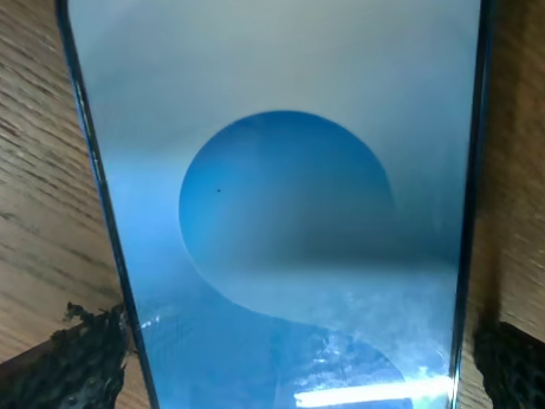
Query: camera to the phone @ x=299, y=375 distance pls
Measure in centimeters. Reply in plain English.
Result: Close to 9.6 cm.
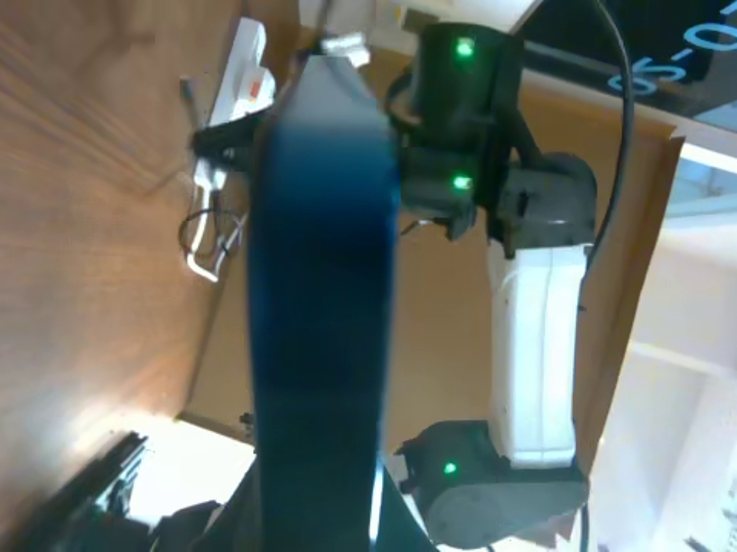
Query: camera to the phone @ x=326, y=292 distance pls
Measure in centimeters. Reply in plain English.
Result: Close to 5.1 cm.
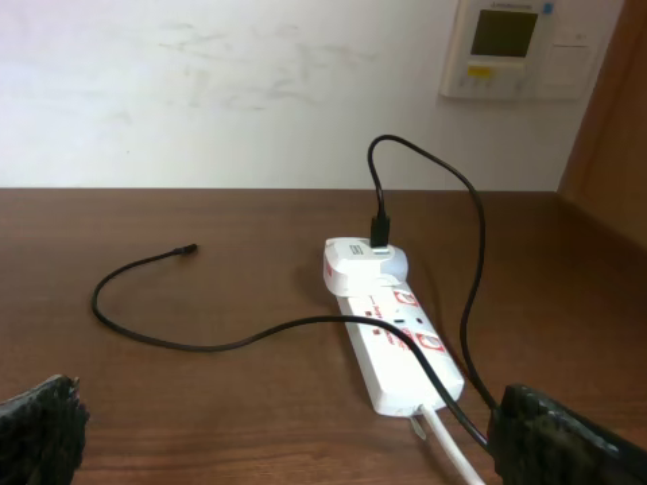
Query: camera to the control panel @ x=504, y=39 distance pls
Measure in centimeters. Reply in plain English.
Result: Close to 57.2 cm.
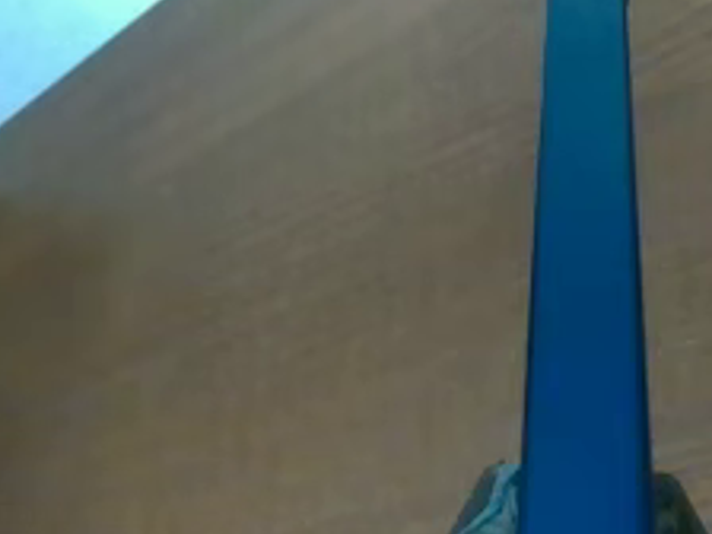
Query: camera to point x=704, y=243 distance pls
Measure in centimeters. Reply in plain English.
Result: Close to 34.3 cm.
